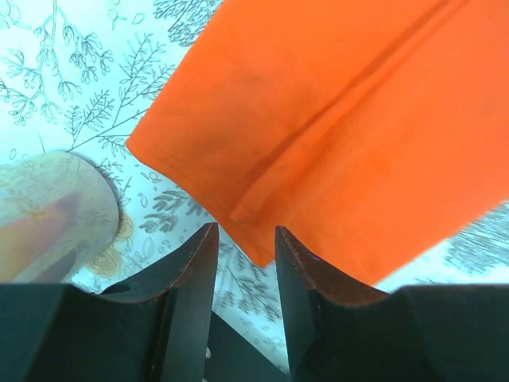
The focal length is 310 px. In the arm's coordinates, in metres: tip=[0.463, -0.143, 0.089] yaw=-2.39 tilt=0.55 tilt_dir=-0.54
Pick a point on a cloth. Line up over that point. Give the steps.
Cloth: at (343, 122)
Spot straight below the gripper: (262, 189)
Offset right in the picture ≈ 0.047 m
Offset up in the picture ≈ 0.045 m
Picture right, in the arm's axes = (cos(yaw), sin(yaw)) = (cos(-2.39), sin(-2.39)) = (-0.731, -0.683)
Picture up, in the arm's axes = (-sin(yaw), cos(yaw)) = (0.683, -0.731)
Move = offset right · picture right + offset up · picture up = 0.047 · (-0.731, -0.683) + 0.045 · (0.683, -0.731) = (-0.004, -0.065) m
Goal = tip + move = (0.463, -0.143) + (-0.004, -0.065) = (0.459, -0.208) m
Length of the move = √((-0.004)² + (-0.065)²) = 0.065 m
Lined up to begin with (within 0.02 m)? 0.065 ≥ 0.02, so no
